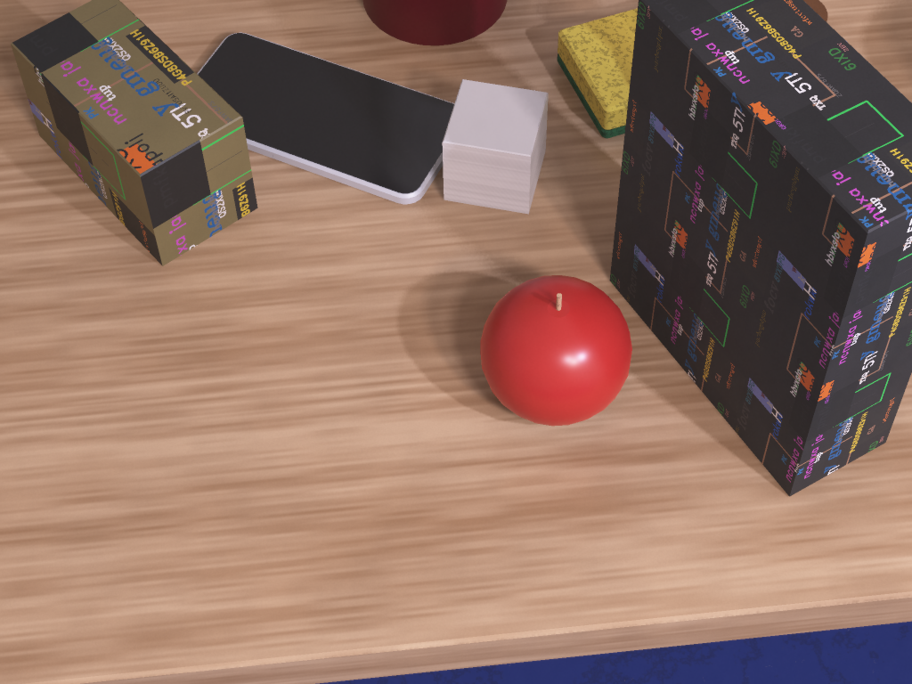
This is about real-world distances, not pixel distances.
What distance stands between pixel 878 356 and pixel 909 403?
10.9cm

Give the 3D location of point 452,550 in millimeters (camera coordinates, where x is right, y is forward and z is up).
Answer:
(-1, 779, -98)

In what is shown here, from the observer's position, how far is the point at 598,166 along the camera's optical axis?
91.9 centimetres

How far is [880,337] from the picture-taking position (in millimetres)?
712

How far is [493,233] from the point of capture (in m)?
0.892

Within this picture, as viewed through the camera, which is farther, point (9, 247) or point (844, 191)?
point (9, 247)

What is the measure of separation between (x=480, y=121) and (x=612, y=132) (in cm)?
9.1

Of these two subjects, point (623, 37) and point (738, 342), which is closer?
point (738, 342)

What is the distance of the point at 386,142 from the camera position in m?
0.920

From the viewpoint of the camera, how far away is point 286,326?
0.857m

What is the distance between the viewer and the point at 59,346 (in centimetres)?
85.1

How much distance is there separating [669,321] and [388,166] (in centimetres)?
18.7

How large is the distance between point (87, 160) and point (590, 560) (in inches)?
13.59

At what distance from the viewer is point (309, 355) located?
0.846 metres

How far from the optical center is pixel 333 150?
3.009 feet

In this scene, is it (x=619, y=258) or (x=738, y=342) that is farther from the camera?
(x=619, y=258)

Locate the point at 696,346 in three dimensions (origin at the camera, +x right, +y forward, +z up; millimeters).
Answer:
(118, 811, -2)
